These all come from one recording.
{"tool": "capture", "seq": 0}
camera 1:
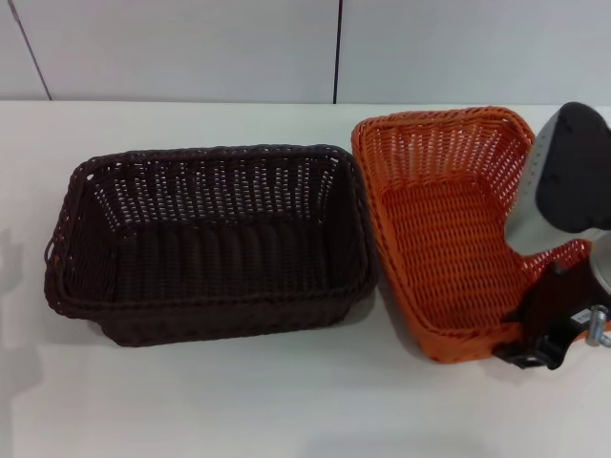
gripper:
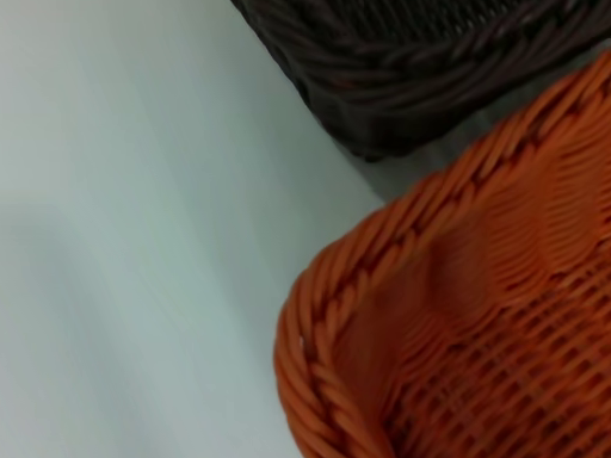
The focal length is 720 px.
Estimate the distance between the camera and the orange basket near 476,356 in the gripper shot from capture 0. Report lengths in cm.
~25.1 cm
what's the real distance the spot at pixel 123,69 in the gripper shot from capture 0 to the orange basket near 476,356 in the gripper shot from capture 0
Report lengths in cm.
~17.6 cm
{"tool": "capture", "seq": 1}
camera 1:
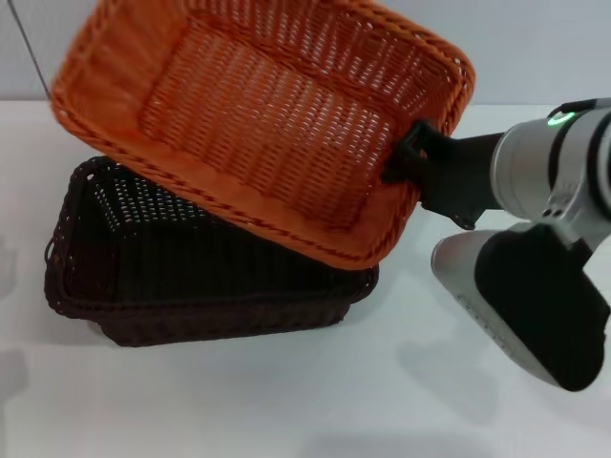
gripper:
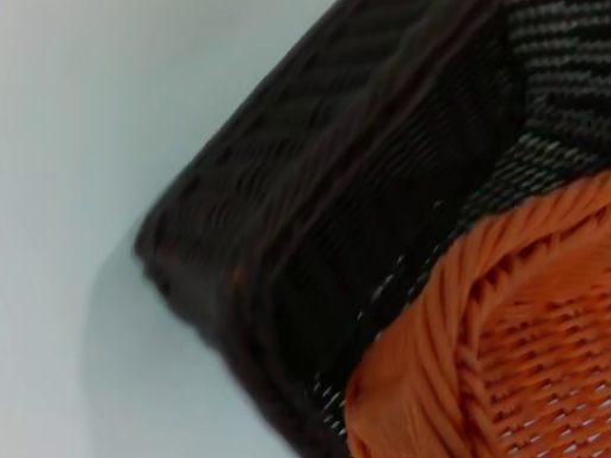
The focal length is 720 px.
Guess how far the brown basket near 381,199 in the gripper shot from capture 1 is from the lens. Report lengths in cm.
~38.6 cm
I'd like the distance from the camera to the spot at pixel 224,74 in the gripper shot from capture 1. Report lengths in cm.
~31.1 cm
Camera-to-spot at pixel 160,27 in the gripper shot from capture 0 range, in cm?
~30.1 cm
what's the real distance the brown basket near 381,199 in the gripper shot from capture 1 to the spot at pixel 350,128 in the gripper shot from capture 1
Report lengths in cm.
~15.5 cm
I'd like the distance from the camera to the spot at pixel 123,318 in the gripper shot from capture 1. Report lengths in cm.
~30.0 cm
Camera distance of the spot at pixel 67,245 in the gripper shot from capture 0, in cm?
~26.7 cm
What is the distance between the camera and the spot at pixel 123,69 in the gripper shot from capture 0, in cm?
~29.3 cm
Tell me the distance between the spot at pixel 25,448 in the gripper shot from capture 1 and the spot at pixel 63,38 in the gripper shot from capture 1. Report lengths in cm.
~15.7 cm
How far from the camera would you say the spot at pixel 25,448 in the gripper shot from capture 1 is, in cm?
~28.1 cm
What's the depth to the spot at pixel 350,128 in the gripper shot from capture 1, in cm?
~23.4 cm
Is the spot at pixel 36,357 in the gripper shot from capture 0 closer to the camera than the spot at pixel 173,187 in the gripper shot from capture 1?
Yes
